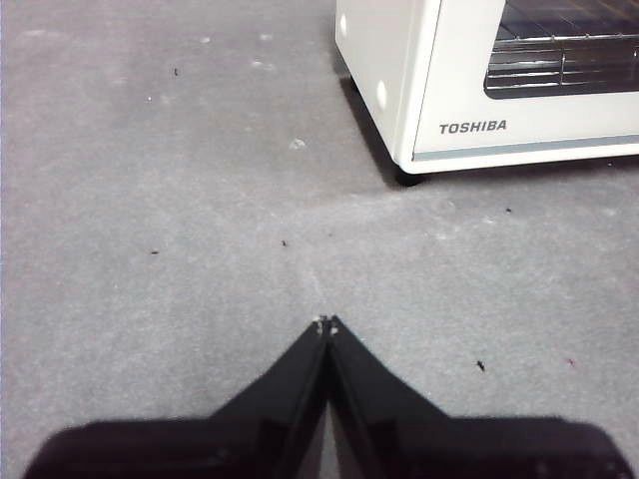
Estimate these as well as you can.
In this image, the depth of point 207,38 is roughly 49.0 cm.
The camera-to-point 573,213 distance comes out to 28.8 cm.
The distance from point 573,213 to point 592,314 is 8.3 cm.
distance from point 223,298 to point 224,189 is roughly 9.4 cm
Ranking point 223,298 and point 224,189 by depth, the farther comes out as point 224,189.
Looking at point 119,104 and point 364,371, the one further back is point 119,104.
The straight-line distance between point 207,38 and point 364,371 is 48.4 cm.
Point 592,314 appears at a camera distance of 23.0 cm.
